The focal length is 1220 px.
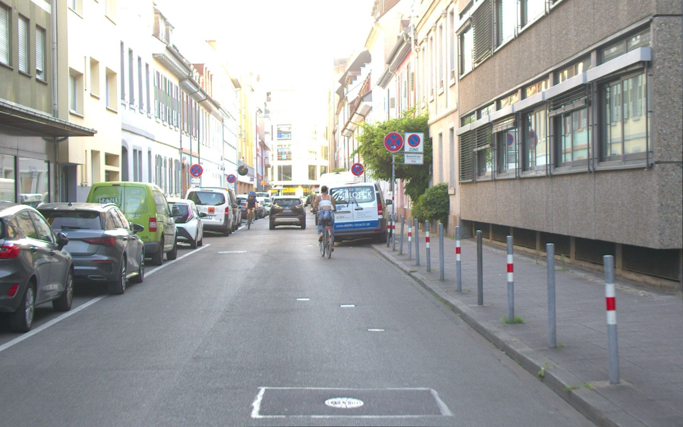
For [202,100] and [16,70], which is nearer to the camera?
[16,70]

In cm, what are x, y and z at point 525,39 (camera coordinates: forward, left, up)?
(2651, -406, 367)

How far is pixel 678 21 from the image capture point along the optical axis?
15889 mm

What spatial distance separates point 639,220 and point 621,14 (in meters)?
3.20

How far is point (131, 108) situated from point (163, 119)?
10876mm

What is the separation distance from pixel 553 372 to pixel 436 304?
7244 millimetres

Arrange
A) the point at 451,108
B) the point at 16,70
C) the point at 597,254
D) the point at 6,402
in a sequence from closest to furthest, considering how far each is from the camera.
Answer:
the point at 6,402
the point at 597,254
the point at 16,70
the point at 451,108

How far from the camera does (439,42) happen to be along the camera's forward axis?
4651 centimetres

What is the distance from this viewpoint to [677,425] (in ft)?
25.6

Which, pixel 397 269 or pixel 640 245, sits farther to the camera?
pixel 397 269

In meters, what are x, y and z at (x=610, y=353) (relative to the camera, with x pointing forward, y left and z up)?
(11.22, -2.50, -1.32)

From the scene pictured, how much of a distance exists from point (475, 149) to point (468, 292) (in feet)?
60.3

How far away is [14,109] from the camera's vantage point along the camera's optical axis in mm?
23285

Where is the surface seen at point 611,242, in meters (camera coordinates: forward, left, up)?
(19.21, -4.29, -0.51)

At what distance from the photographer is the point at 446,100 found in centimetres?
4382

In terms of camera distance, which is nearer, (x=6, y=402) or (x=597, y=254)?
(x=6, y=402)

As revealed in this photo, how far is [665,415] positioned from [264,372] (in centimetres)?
387

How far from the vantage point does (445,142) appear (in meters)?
44.1

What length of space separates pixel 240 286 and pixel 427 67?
30840 mm

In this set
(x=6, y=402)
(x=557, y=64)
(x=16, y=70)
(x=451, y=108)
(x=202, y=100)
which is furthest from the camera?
(x=202, y=100)

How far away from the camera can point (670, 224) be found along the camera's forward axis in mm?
15902

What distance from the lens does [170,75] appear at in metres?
57.7

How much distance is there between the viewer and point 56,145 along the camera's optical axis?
110 ft
